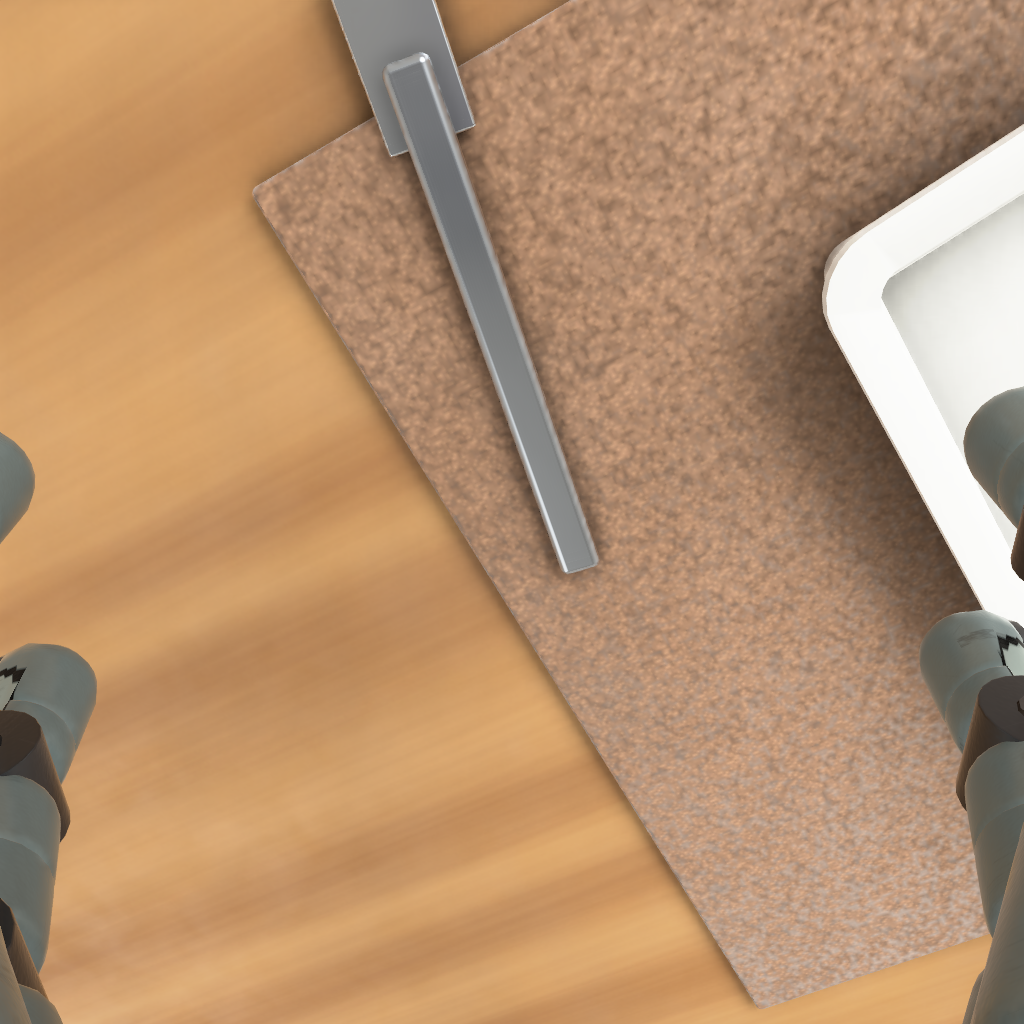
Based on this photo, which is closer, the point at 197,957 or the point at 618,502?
the point at 618,502

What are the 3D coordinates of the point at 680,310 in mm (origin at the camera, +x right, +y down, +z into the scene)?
(56, -67, 298)

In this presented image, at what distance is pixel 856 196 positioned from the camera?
11.13 inches

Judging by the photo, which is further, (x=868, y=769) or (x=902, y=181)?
(x=868, y=769)

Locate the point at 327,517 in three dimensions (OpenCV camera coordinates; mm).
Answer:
(-69, 2, 337)

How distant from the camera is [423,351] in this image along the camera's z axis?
30.3 cm

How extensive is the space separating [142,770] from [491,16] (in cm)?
32.6

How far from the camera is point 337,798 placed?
39.9 centimetres

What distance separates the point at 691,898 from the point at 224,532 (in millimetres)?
273

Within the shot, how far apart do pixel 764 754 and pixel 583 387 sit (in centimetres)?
18.4

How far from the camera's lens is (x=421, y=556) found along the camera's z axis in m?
0.34

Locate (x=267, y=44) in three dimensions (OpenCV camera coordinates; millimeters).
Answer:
(-73, -139, 267)

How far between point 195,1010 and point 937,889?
0.37m

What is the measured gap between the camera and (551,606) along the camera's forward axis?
0.35 meters

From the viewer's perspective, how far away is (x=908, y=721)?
37.7 cm

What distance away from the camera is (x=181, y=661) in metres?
0.36

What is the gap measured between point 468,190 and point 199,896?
1.134 ft

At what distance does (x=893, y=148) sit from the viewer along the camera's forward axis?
0.907ft

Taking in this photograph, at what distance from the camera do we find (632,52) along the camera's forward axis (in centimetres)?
26.4

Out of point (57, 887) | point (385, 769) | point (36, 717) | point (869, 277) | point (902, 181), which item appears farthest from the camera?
point (57, 887)

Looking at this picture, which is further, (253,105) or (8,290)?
(8,290)

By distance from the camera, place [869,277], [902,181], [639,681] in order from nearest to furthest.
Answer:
[869,277] → [902,181] → [639,681]

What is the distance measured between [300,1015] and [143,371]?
34.6 cm
